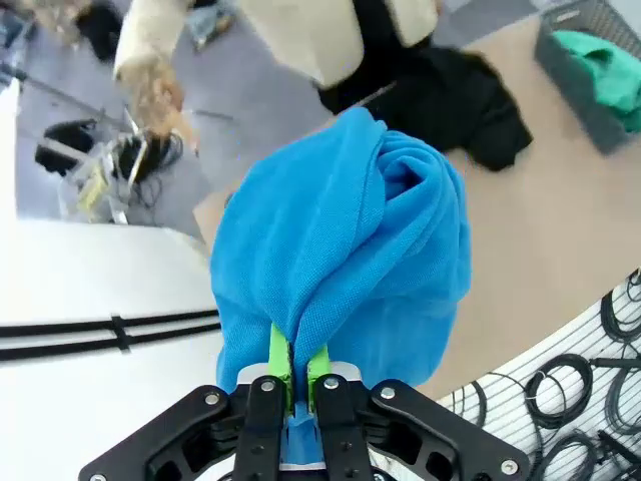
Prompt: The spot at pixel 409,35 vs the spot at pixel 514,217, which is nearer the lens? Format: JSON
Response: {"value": "spot at pixel 514,217"}

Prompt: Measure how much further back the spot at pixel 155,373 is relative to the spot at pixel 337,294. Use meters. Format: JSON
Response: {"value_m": 0.692}

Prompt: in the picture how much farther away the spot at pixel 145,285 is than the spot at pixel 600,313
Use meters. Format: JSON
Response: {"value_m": 0.559}

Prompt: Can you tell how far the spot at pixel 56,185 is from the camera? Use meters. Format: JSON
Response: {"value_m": 2.300}

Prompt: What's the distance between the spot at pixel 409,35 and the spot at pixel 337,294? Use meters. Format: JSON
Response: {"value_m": 0.829}

